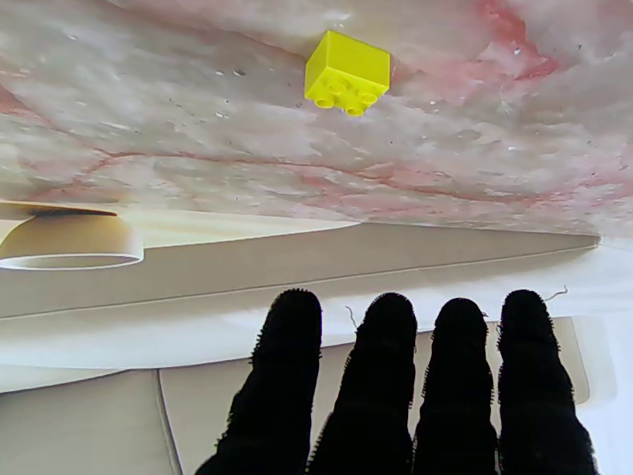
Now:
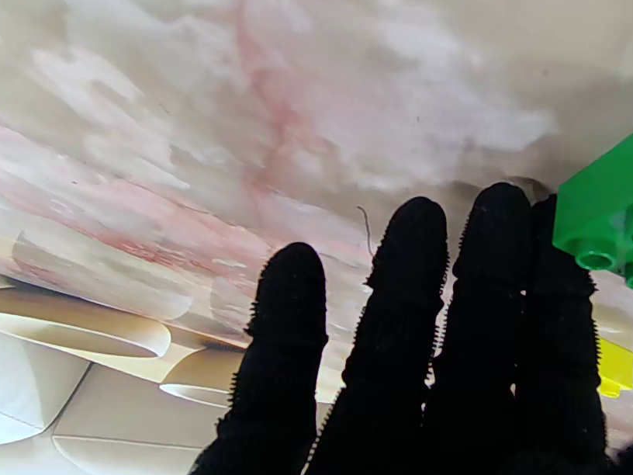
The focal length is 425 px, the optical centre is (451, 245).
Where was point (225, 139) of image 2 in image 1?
out of view
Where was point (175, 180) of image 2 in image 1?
out of view
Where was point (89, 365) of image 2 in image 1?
out of view
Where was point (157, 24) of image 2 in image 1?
out of view
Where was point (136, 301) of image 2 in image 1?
out of view
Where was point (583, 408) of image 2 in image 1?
on the gripper
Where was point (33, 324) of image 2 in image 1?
out of view
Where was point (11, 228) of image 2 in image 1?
out of view
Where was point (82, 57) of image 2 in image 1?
out of view
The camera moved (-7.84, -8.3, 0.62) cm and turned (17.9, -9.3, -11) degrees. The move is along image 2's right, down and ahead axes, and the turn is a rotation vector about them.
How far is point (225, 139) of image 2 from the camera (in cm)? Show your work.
Match in image 1: out of view, so can't triangulate
Estimated depth ≈ 14.1 cm
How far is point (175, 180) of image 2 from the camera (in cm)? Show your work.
Match in image 1: out of view, so can't triangulate
Estimated depth ≈ 17.5 cm
